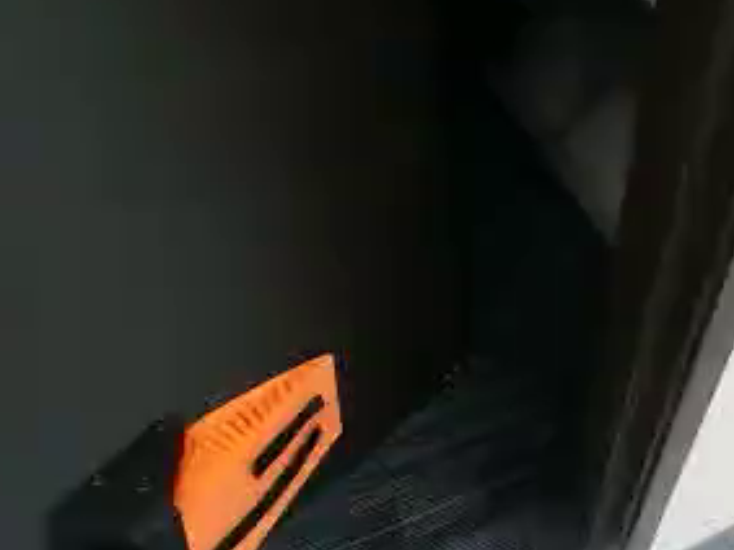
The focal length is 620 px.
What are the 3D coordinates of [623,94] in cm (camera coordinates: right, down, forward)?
(53.7, -38.9, 122.4)

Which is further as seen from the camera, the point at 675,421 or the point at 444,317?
the point at 444,317

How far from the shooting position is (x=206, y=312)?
761mm

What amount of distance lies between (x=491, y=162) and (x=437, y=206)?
790 millimetres

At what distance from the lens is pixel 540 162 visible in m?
1.620

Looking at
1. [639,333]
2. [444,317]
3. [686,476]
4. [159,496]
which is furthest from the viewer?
[444,317]

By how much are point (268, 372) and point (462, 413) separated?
1.378 feet

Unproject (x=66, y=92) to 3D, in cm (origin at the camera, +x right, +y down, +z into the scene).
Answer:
(-22.2, -14.3, 55.6)

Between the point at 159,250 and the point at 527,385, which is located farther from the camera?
the point at 527,385

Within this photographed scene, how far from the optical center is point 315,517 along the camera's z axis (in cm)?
108.6

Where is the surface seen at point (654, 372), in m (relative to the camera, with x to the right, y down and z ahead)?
(0.249, 0.089, 0.510)

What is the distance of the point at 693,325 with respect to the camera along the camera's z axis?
429 mm

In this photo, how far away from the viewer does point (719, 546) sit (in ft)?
2.813

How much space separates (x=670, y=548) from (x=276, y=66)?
2.546ft

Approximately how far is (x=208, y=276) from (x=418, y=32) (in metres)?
0.351

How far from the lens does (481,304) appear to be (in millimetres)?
1318

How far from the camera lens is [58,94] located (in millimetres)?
555

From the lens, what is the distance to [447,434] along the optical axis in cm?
113.8

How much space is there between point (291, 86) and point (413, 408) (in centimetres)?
69.6

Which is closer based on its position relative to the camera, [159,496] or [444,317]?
[159,496]

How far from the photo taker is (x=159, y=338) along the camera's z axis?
29.25 inches

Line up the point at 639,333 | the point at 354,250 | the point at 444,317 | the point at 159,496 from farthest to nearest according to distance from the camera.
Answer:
the point at 444,317 > the point at 354,250 > the point at 639,333 > the point at 159,496

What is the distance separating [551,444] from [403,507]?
26.8 cm
